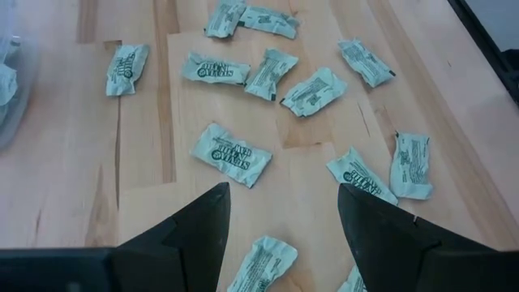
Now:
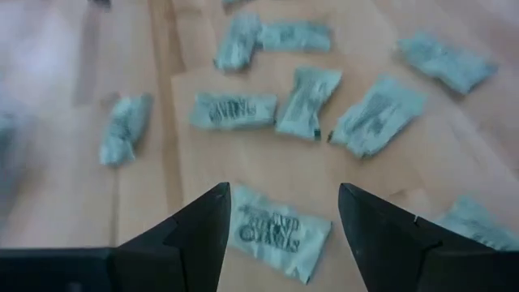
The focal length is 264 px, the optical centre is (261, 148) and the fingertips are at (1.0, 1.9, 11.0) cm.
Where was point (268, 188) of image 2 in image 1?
[234, 128]
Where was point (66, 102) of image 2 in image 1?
[71, 38]
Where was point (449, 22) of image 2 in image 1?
[378, 35]
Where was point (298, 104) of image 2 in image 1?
[263, 74]
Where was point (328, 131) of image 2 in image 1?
[280, 97]
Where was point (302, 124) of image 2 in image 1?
[264, 89]
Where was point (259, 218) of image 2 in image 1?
[226, 146]
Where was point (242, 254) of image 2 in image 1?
[212, 167]
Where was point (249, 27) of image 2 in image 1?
[235, 7]
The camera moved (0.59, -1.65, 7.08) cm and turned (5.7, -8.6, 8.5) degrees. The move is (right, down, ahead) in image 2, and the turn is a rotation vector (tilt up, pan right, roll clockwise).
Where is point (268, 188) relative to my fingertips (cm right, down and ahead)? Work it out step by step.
In image 1: (234, 128)
Lens distortion: small
With the camera's turn undone = (234, 128) rotated by (-5.7, 8.6, -8.5) degrees = (273, 156)
Disparity in y = 156 − 188 = -32 px
Pixels from centre = 156 − 148 = 8 px
Depth = (focal length × move down − pixels from centre × move ahead) ÷ disparity = (264 × (-1.65) − 8 × 7.08) ÷ (-32) = (-435.6 − 56.64) ÷ (-32) = -492.24 ÷ (-32) = 15.4 cm
Right of the camera = (x − centre x) × depth ÷ focal length = (268 − 261) × 15.4 ÷ 264 = 0.4 cm
Down from the camera = (y − centre y) × depth ÷ focal length = (188 − 148) × 15.4 ÷ 264 = 2.3 cm
Offset = (right, down, depth) − fingertips = (0.4, 2.3, 15.4) − (1.0, 1.9, 11.0) = (-0.6, 0.4, 4.4) cm
Would closing now pinch that exact spot? no
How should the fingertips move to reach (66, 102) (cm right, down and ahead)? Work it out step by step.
In image 1: (71, 38)
Lens distortion: small
With the camera's turn undone = (71, 38) rotated by (-5.7, 8.6, -8.5) degrees = (120, 99)
Disparity in x = 120 − 66 = 54 px
Pixels from centre = 120 − 261 = -141 px
Depth = (focal length × move right − pixels from centre × move ahead) ÷ disparity = (264 × 0.59 − (-141) × 7.08) ÷ 54 = (155.76 − (-998.28)) ÷ 54 = 1154.04 ÷ 54 = 21.4 cm
Right of the camera ≈ -16.1 cm
Down from the camera ≈ -3.8 cm
Offset = (right, down, depth) − fingertips = (-16.1, -3.8, 21.4) − (1.0, 1.9, 11.0) = (-17.1, -5.7, 10.4) cm
Would closing now pinch that exact spot? no
